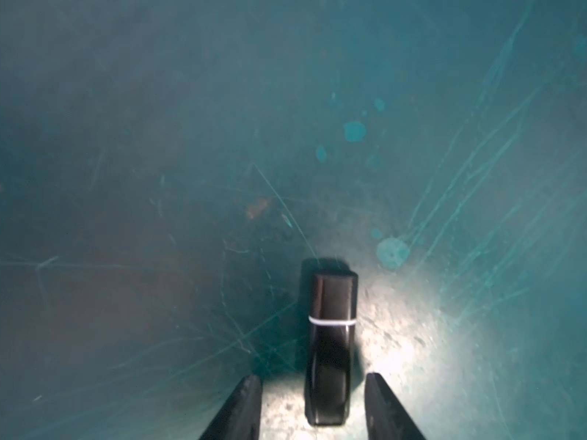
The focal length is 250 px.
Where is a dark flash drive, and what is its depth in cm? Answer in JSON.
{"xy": [334, 301], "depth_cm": 9.0}
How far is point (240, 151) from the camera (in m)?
0.09
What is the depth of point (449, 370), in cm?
10.5
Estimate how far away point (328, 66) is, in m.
0.09
